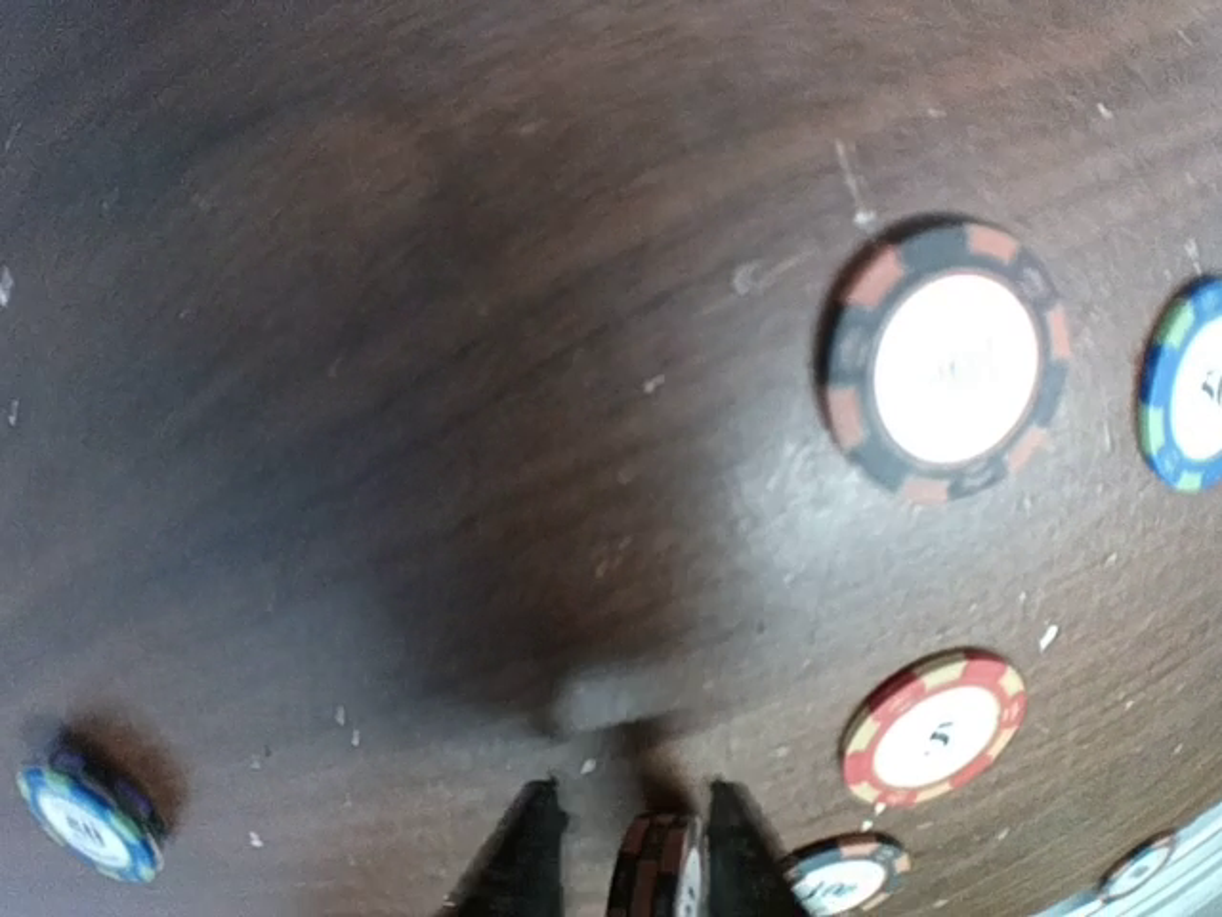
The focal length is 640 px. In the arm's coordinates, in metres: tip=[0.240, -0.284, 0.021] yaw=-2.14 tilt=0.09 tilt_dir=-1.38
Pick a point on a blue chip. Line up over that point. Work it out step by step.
Blue chip: at (1180, 377)
Spot straight below the gripper: (629, 750)
Error right in the image: about 0.093 m
Error up in the image: about 0.069 m
Image right, in the arm's axes = (cos(yaw), sin(yaw)) = (cos(-2.14), sin(-2.14)) = (-0.539, -0.842)
Image up, in the arm's axes = (-sin(yaw), cos(yaw)) = (0.842, -0.539)
Move = error right * image right + error up * image up = 0.093 * (-0.539, -0.842) + 0.069 * (0.842, -0.539) = (0.008, -0.115) m
Target = tip + move = (0.240, -0.284) + (0.008, -0.115) = (0.248, -0.399) m
Length of the move = sqrt(0.008^2 + (-0.115)^2) = 0.115 m
Already lined up (within 0.02 m)? 0.115 >= 0.02, so no
